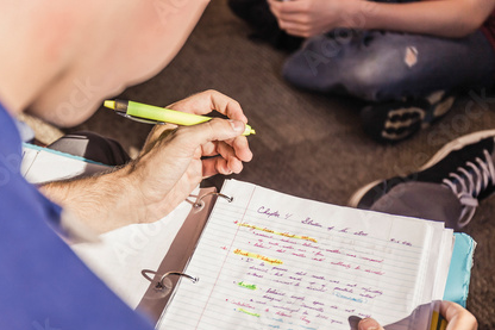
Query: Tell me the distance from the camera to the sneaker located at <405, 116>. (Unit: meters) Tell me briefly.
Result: Close to 1.184 m.
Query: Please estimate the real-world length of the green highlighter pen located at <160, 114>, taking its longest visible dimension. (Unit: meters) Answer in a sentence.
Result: It's about 0.136 m long.
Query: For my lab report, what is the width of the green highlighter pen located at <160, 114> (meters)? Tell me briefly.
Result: About 0.014 m, judging by the image.
